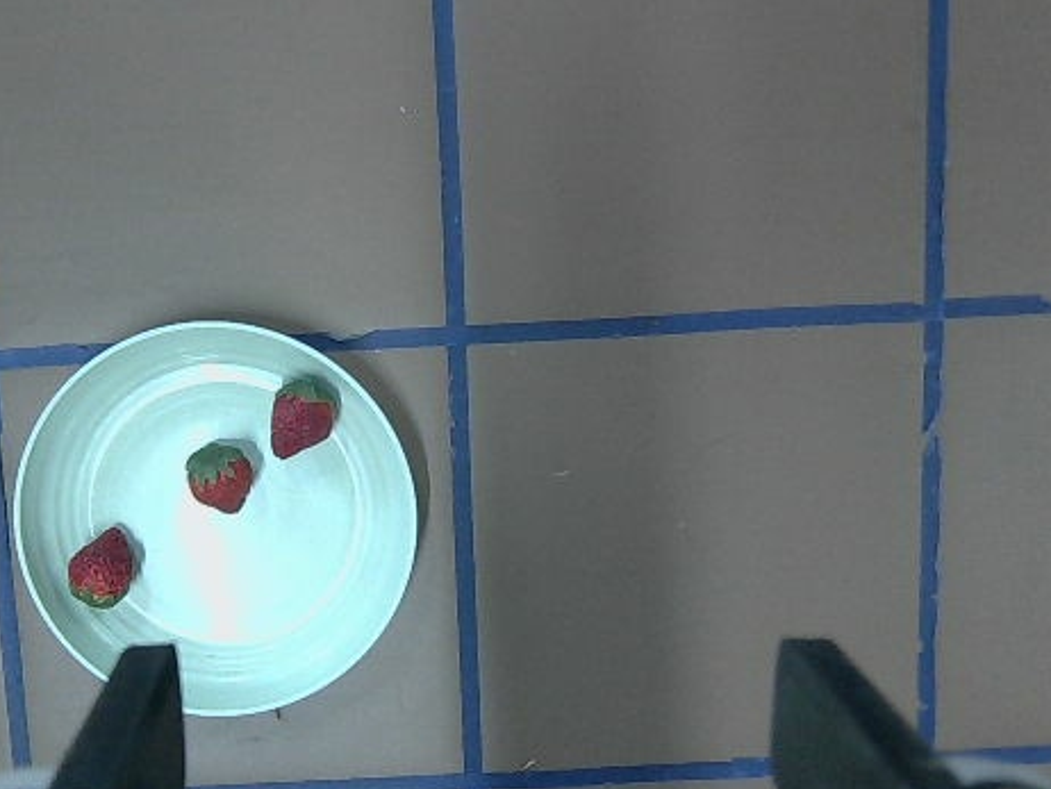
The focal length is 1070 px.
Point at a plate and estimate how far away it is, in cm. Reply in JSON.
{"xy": [303, 612], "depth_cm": 54.5}
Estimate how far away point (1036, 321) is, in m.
0.53
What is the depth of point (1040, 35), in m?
0.51
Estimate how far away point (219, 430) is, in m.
0.53
